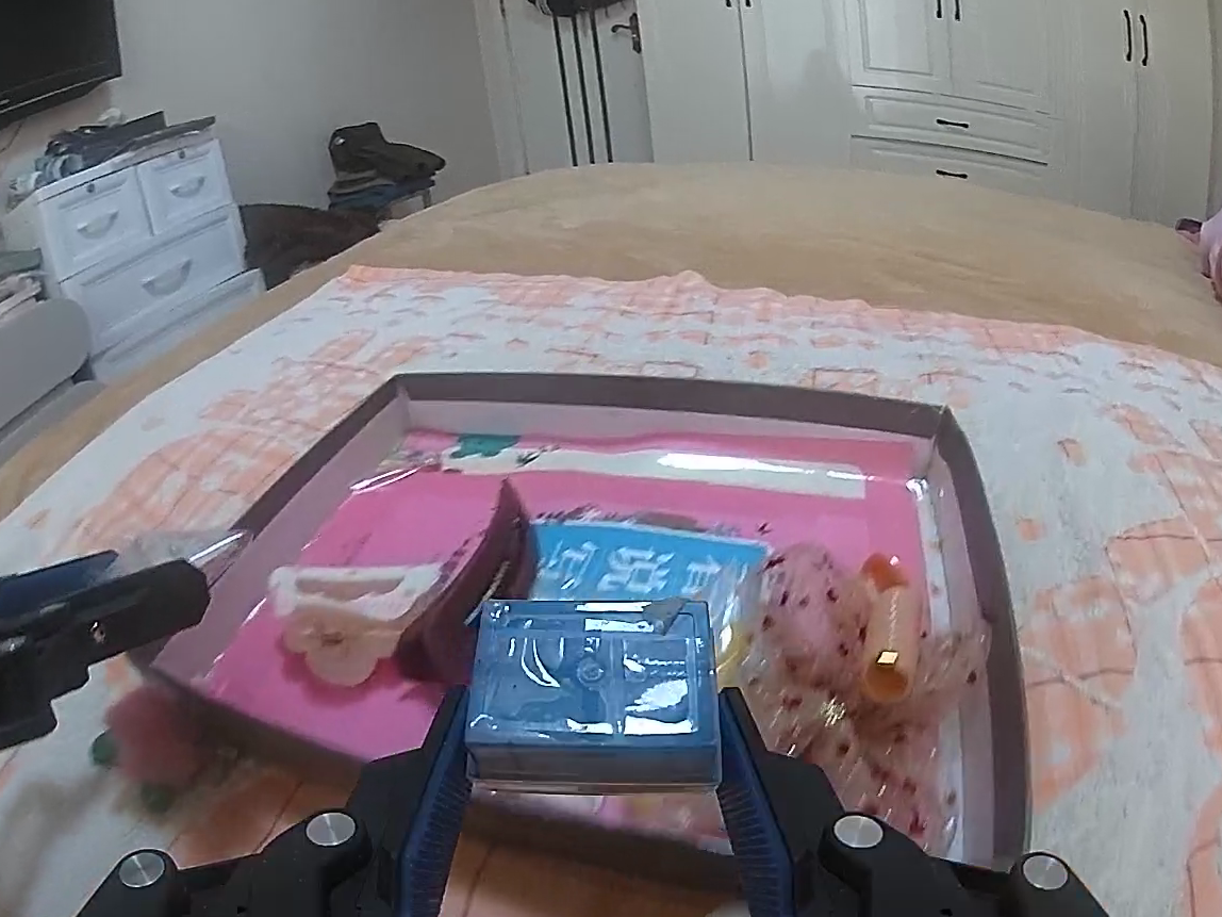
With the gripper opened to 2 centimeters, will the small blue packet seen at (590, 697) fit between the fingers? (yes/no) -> no
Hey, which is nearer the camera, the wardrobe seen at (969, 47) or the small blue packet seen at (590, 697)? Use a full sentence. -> Checking the wardrobe seen at (969, 47) against the small blue packet seen at (590, 697), the one with less depth is the small blue packet.
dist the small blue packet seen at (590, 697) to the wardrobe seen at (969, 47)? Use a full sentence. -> The real-world distance between the small blue packet seen at (590, 697) and the wardrobe seen at (969, 47) is approximately 273.4 centimeters.
